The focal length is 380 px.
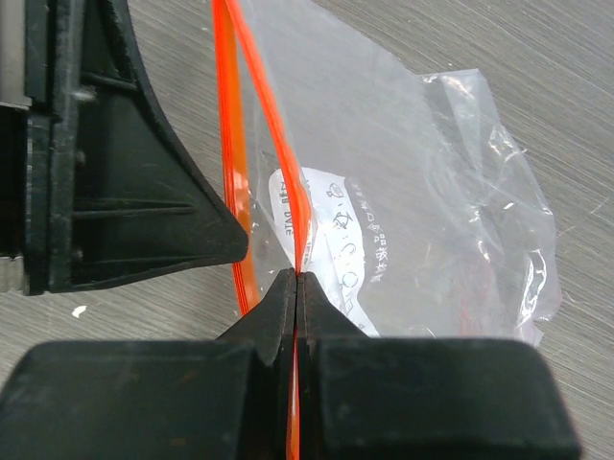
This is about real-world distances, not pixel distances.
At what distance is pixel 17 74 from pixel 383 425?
11.2 cm

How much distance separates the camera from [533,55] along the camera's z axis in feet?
1.184

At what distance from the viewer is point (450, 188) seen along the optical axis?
0.318 meters

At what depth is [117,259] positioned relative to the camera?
0.128 m

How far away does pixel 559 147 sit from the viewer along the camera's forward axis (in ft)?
1.148

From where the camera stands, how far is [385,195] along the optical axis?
1.001 ft

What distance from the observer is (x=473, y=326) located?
30.0 centimetres

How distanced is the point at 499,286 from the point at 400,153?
137mm

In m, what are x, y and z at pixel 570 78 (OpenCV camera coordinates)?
(0.264, -0.154, 0.366)

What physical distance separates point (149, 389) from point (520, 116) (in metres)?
0.401

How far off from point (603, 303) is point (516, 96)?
0.668 feet

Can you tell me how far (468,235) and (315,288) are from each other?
23.6cm

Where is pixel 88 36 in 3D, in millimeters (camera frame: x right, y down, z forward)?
(-60, -55, 104)

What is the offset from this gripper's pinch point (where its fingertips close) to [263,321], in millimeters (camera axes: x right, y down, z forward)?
(-7, 4, -56)

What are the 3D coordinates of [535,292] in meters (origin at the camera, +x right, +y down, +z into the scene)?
(0.198, 0.049, 0.316)

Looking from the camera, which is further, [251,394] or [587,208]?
[587,208]

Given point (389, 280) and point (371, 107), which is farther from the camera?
point (371, 107)

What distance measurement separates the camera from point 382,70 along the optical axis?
1.058ft

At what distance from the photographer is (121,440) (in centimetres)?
3.0

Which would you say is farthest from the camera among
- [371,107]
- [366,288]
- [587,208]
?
[587,208]

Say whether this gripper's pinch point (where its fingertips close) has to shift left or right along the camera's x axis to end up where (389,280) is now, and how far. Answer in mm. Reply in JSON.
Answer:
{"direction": "right", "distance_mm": 71}

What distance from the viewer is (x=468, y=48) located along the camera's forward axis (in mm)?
346

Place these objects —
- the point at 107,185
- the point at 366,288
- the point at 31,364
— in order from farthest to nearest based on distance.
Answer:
1. the point at 366,288
2. the point at 107,185
3. the point at 31,364

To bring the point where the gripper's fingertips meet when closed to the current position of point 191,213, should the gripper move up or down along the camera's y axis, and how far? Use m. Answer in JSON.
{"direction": "up", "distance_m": 0.026}

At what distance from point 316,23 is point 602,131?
295 millimetres

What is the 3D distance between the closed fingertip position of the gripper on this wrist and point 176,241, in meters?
0.049

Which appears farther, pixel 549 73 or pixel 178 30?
pixel 549 73
